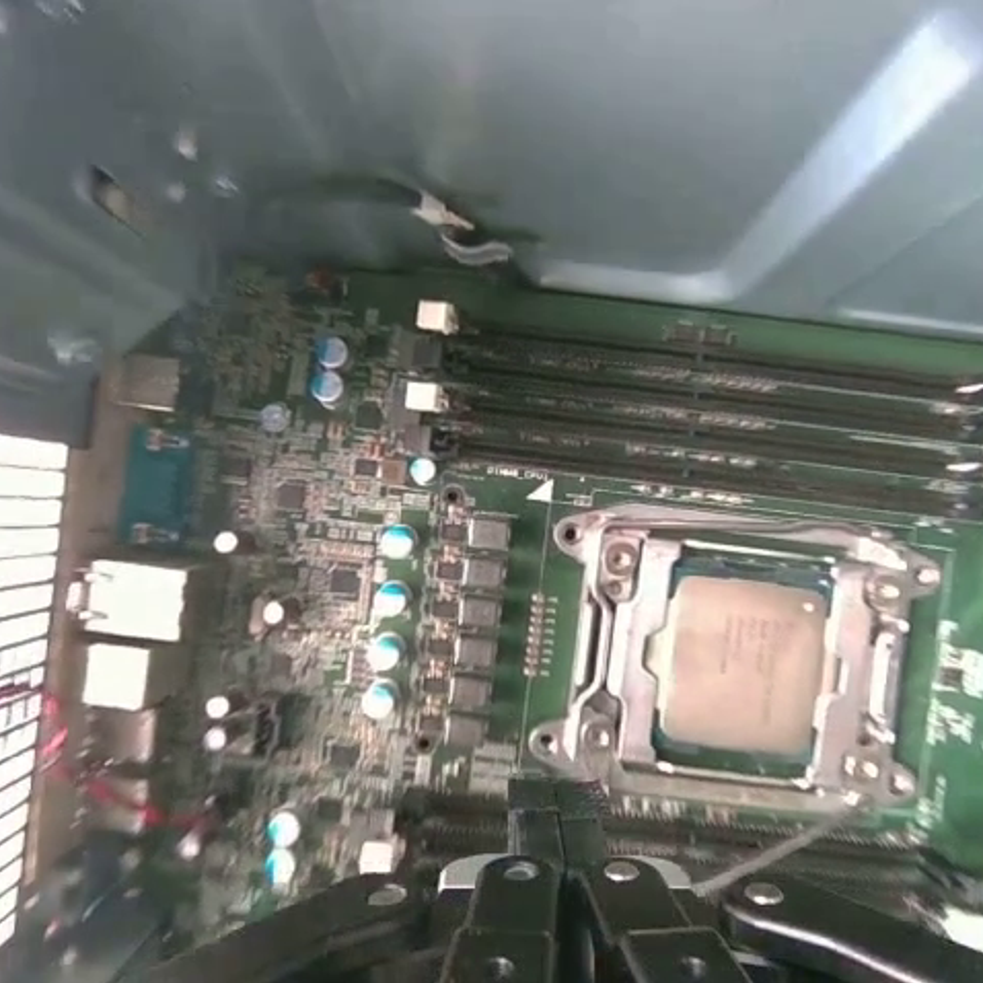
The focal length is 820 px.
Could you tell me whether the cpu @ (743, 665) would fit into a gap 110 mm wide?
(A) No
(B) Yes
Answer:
(B)
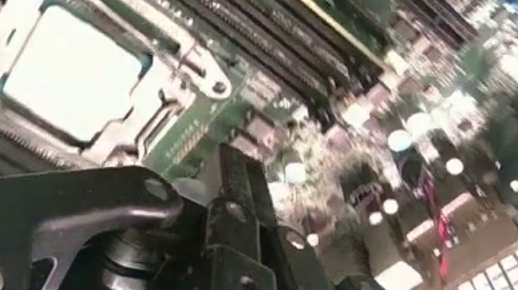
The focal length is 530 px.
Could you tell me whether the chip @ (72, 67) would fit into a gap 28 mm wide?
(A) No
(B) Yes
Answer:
(A)
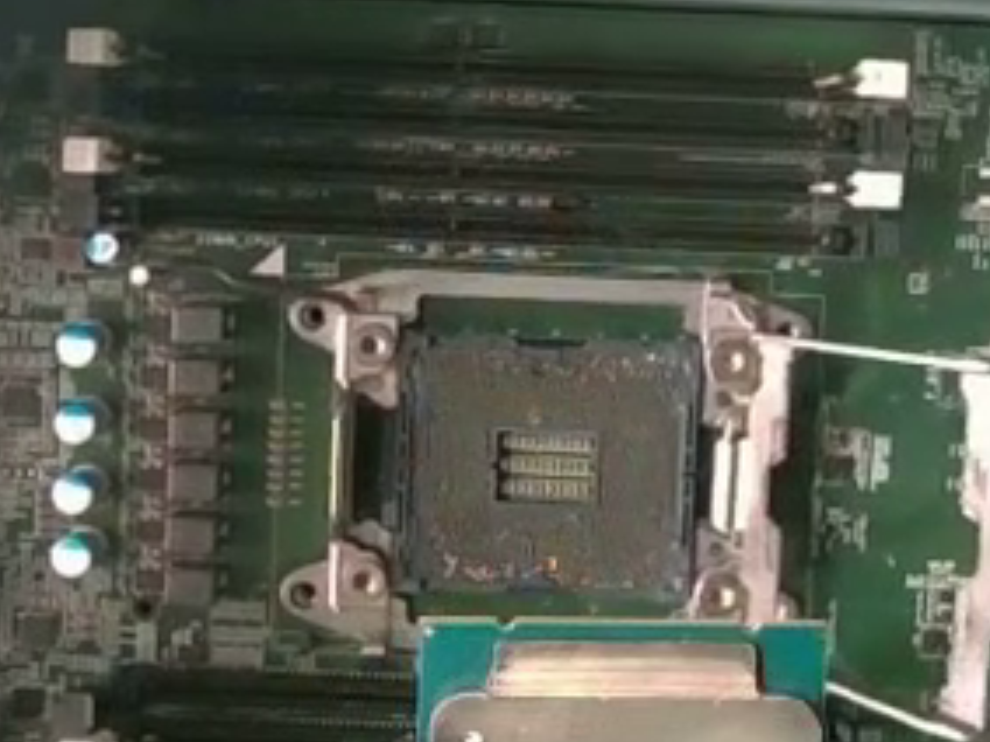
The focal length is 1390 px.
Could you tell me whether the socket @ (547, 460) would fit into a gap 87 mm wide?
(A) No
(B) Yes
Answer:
(B)
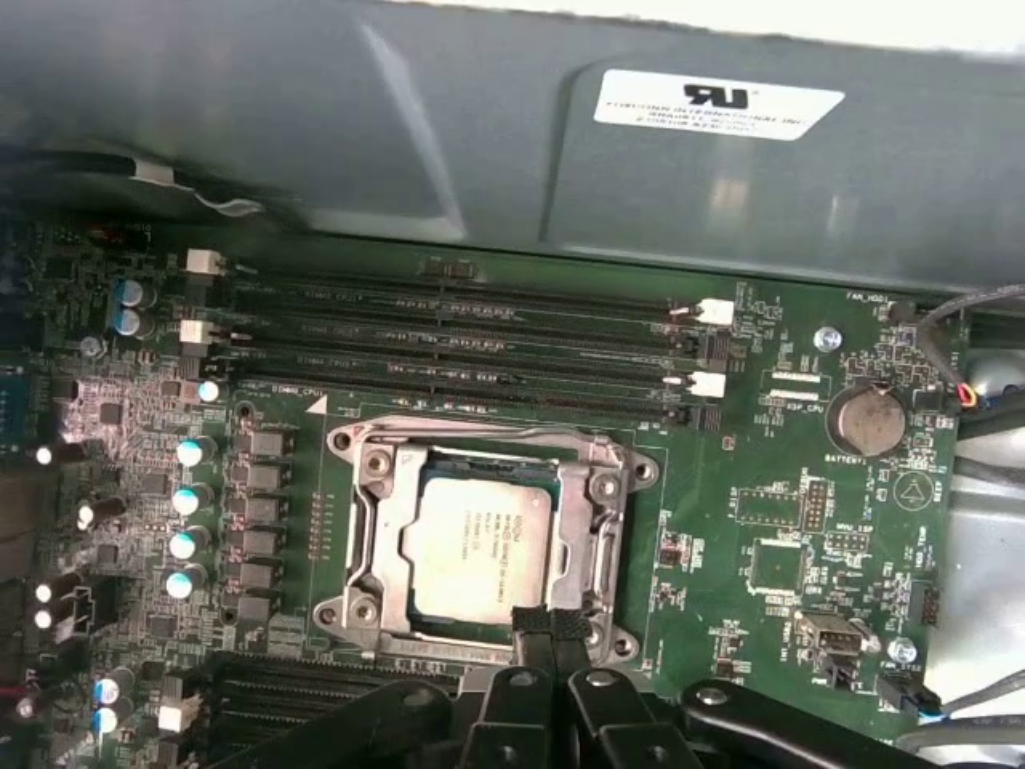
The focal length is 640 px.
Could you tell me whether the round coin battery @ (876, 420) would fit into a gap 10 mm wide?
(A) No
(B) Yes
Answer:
(A)
